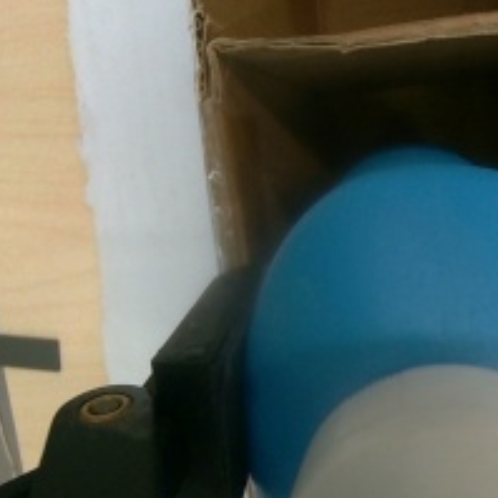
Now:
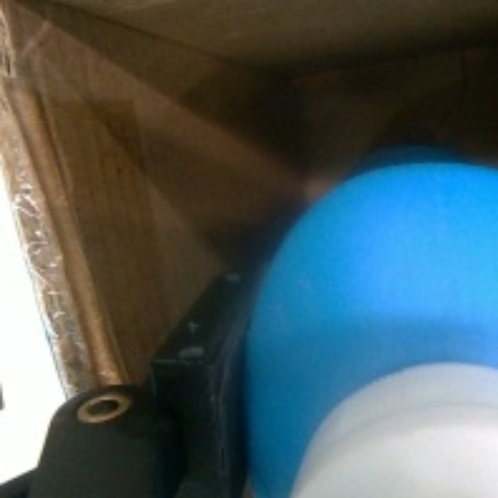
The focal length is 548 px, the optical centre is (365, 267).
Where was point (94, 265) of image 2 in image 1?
[241, 217]
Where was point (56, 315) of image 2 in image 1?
[223, 245]
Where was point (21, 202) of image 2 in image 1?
[214, 175]
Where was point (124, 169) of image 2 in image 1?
[253, 160]
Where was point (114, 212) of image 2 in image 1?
[249, 186]
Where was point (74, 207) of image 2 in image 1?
[235, 180]
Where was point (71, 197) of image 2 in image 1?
[234, 174]
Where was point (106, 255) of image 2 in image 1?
[246, 212]
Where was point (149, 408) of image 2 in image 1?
on the gripper
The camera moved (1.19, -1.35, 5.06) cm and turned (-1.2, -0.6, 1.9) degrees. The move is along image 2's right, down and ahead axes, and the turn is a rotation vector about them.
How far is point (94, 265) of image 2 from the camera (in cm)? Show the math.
In image 1: (241, 217)
Lens distortion: small
Without the rotation = (241, 217) rotated by (1.2, 0.6, -1.9) degrees = (245, 210)
Shift in x = 245 - 94 = 151 px
Pixels from centre = 245 - 365 = -120 px
Depth = (focal length * move right - pixels from centre * move ahead) / shift = (548 * 1.19 - (-120) * 5.06) / 151 = (652.12 - (-607.2)) / 151 = 1259.32 / 151 = 8.3 cm
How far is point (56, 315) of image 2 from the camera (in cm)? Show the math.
In image 1: (223, 245)
Lens distortion: small
Without the rotation = (223, 245) rotated by (1.2, 0.6, -1.9) degrees = (228, 238)
Shift in x = 228 - 56 = 172 px
Pixels from centre = 228 - 365 = -137 px
Depth = (focal length * move right - pixels from centre * move ahead) / shift = (548 * 1.19 - (-137) * 5.06) / 172 = (652.12 - (-693.22)) / 172 = 1345.34 / 172 = 7.8 cm
